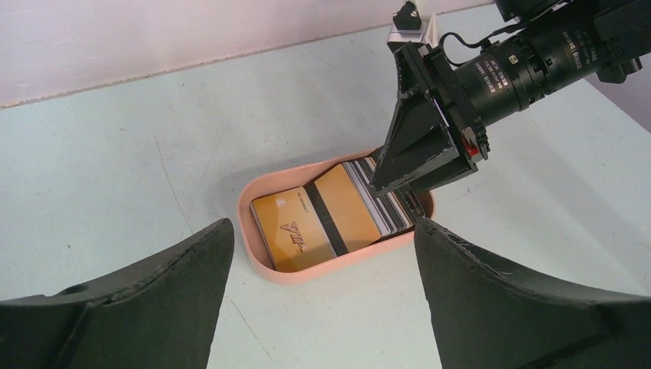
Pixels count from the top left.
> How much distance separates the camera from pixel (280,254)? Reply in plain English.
In camera coordinates, pixel (280,254) has a depth of 30.4 centimeters.
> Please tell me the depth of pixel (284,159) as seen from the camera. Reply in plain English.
In this image, the depth of pixel (284,159) is roughly 37.9 centimeters.
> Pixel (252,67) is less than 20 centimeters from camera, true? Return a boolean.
false
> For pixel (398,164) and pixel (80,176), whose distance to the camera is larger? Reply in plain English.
From the camera's viewpoint, the farther of pixel (398,164) and pixel (80,176) is pixel (80,176).
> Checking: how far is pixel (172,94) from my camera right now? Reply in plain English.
The range from the camera to pixel (172,94) is 39.9 centimeters.
